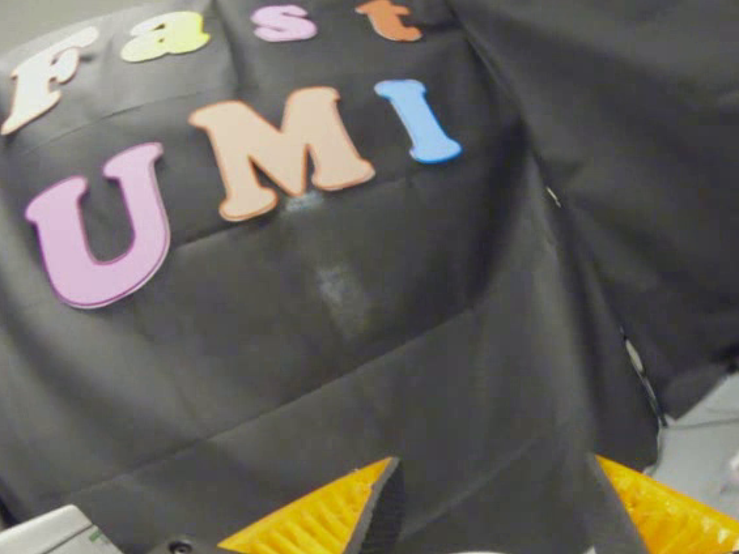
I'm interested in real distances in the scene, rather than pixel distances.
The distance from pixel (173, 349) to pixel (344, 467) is three hundred fifty-six millimetres.
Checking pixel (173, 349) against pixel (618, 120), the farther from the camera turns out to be pixel (618, 120).
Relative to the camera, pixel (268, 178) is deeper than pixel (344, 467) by one hundred thirty-three millimetres.
